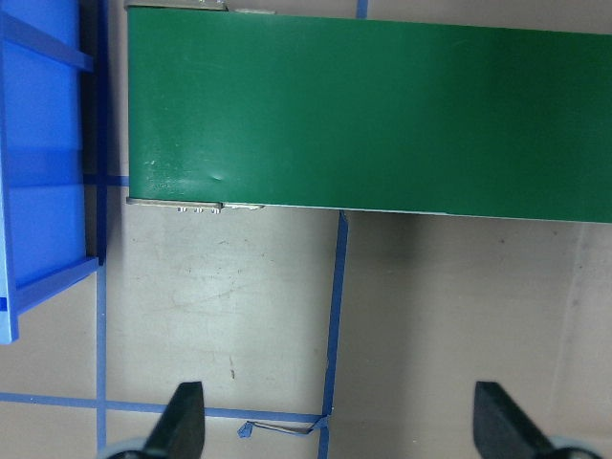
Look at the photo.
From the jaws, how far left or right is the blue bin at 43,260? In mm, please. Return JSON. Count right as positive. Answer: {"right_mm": -233}
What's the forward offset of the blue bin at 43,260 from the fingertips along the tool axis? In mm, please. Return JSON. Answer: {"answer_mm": 206}
